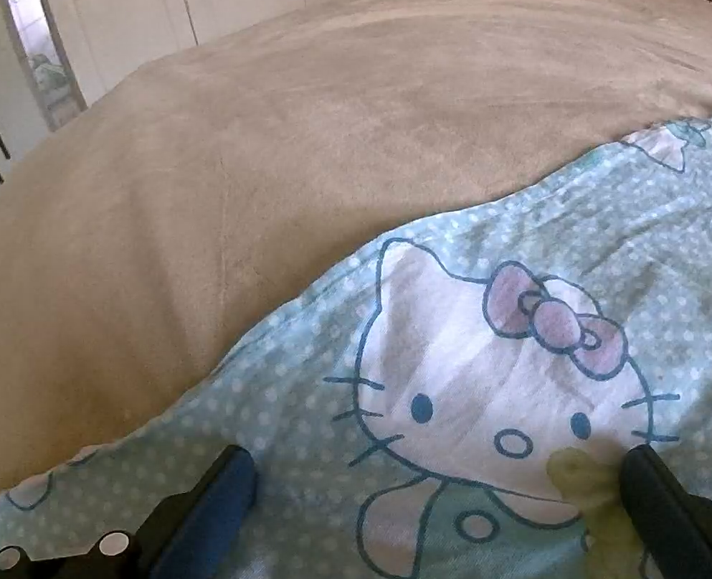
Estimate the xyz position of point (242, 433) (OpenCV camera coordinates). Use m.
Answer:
(-0.027, 0.033, 0.097)

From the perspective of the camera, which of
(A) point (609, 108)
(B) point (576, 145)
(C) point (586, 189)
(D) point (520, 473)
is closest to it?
(D) point (520, 473)

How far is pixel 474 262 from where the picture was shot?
0.394 ft

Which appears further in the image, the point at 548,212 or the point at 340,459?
the point at 548,212

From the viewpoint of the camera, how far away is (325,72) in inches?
10.46

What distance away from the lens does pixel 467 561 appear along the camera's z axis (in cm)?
6.9

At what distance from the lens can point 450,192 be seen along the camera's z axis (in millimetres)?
148

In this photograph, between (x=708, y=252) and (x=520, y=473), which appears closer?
(x=520, y=473)

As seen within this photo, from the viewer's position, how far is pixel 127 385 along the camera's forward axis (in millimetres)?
117

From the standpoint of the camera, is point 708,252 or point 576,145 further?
point 576,145

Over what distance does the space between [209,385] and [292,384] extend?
2.3cm

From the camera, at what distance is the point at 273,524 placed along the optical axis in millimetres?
82

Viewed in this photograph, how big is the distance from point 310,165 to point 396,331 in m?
0.098

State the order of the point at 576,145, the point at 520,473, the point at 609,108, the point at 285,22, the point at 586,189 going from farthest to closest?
1. the point at 285,22
2. the point at 609,108
3. the point at 576,145
4. the point at 586,189
5. the point at 520,473

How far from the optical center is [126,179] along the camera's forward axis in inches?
8.40

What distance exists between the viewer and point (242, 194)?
0.172 metres

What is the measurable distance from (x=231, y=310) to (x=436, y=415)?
0.069 meters

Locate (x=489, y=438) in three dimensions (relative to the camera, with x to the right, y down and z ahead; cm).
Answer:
(2.7, 3.1, 8.5)

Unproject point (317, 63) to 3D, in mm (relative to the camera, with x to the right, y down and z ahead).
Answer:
(-32, -160, 285)

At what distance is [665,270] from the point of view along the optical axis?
104 mm

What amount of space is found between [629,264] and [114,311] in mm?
168

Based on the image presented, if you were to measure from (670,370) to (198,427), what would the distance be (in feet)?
0.376
